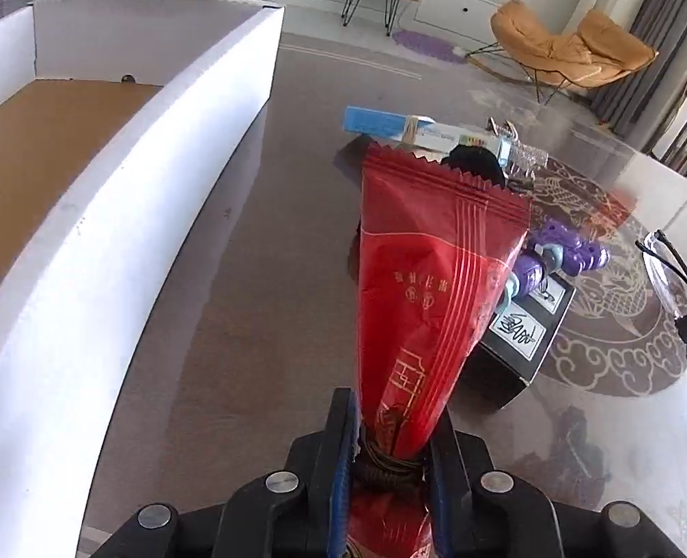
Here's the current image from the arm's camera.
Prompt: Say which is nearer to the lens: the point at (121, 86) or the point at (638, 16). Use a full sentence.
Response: Of the point at (638, 16) and the point at (121, 86), the one nearer the lens is the point at (121, 86).

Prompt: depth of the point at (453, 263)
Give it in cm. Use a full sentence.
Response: The z-distance from the camera to the point at (453, 263) is 8.9 cm.

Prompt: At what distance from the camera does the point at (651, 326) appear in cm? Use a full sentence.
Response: The distance from the camera to the point at (651, 326) is 29.1 cm.

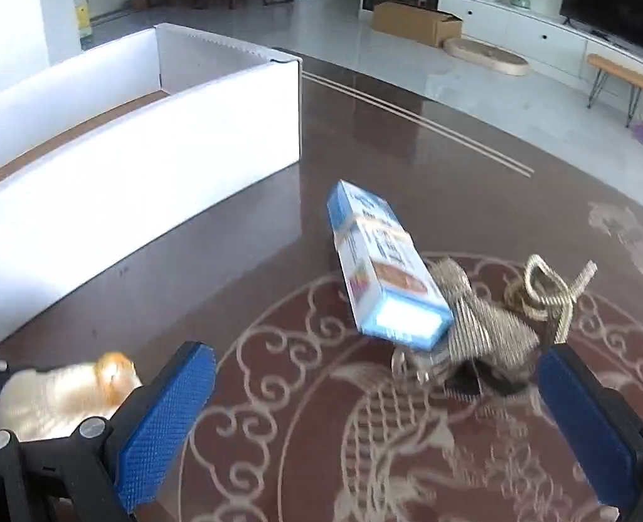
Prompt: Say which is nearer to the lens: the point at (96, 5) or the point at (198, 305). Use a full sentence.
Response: Of the point at (198, 305) and the point at (96, 5), the one nearer the lens is the point at (198, 305).

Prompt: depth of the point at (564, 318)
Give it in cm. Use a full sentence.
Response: The z-distance from the camera to the point at (564, 318) is 19.1 cm.

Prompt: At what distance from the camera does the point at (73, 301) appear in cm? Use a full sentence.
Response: The distance from the camera to the point at (73, 301) is 23.4 cm.

